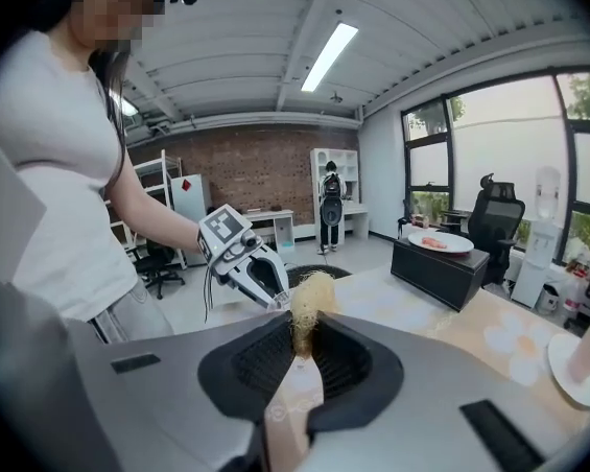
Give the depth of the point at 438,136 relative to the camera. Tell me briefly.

1.69 m, roughly.

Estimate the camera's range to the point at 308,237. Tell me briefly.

Close to 3.45 m.

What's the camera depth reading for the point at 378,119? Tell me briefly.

2.52 m or so.

